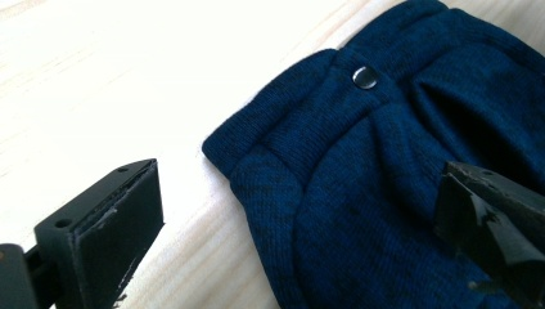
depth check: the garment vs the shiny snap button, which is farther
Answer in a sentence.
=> That's the shiny snap button.
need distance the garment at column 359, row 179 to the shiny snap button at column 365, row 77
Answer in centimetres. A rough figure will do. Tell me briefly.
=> Around 5 centimetres.
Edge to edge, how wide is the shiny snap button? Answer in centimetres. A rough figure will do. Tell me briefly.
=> About 1 centimetre.
